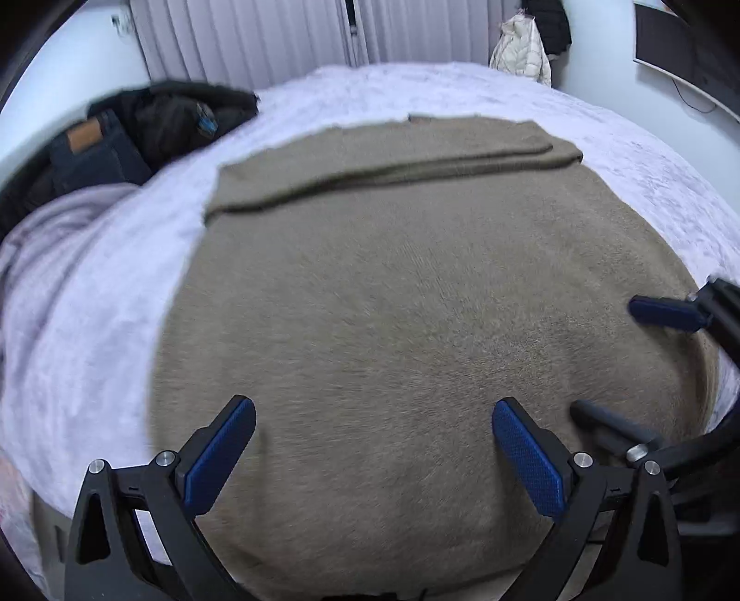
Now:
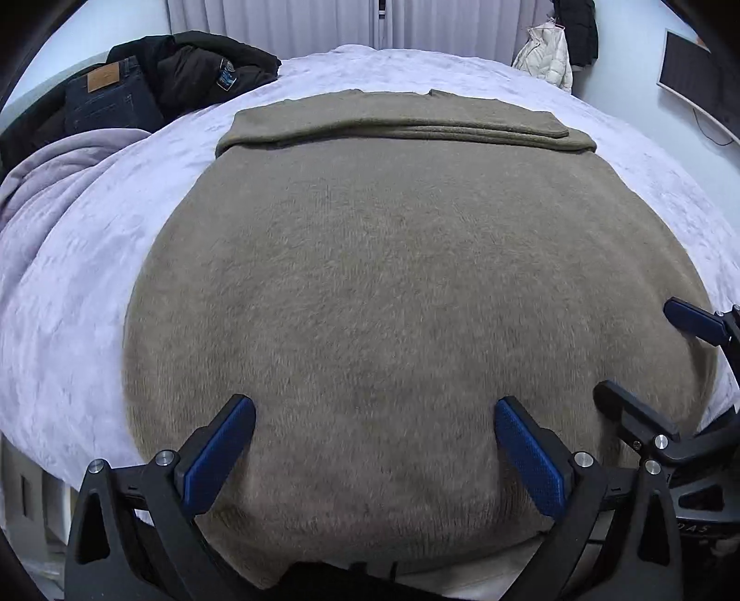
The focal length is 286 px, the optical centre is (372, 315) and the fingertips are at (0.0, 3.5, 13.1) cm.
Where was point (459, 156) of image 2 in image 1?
[444, 198]
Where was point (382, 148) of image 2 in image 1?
[367, 202]
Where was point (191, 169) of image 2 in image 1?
[184, 240]
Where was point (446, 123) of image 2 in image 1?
[427, 161]
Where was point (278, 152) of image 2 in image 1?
[265, 218]
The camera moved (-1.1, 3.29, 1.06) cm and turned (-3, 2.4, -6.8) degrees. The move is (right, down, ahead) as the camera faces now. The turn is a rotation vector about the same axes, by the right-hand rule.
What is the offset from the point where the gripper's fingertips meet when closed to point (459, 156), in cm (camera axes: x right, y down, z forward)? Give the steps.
In image 1: (444, 198)
Lens distortion: too large to triangulate
Depth by eye ≈ 19.1 cm
Right of the camera ≈ 6.9 cm
Down from the camera ≈ -12.5 cm
Offset = (right, down, depth) - fingertips = (6.9, -12.5, 19.1) - (0.0, 3.5, 13.1) = (6.9, -16.0, 6.0) cm
If I closed now, would that point be between the fingertips? no
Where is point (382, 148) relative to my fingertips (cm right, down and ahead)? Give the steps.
In image 1: (367, 202)
Lens distortion: too large to triangulate
Depth by eye ≈ 20.0 cm
Right of the camera ≈ 0.8 cm
Down from the camera ≈ -13.3 cm
Offset = (right, down, depth) - fingertips = (0.8, -13.3, 20.0) - (0.0, 3.5, 13.1) = (0.8, -16.8, 6.9) cm
If I closed now, would that point be between the fingertips? no
